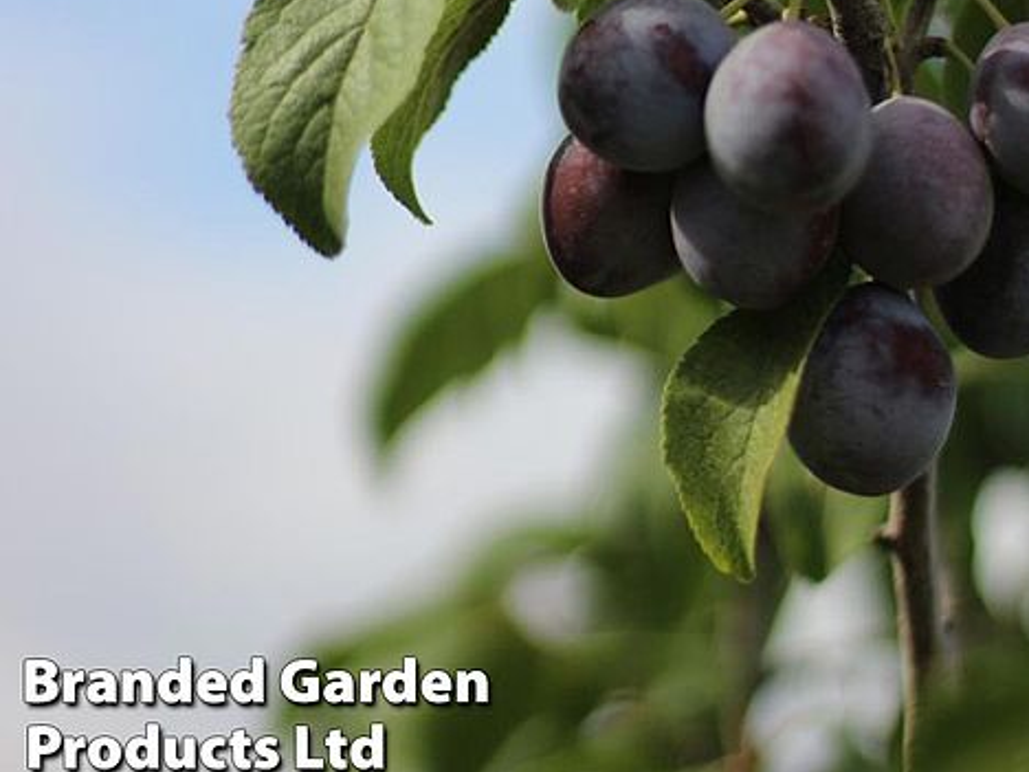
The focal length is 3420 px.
Can you estimate how wide the plum located at <873, 394> actually is (cm)? Somewhere near 2.9cm.
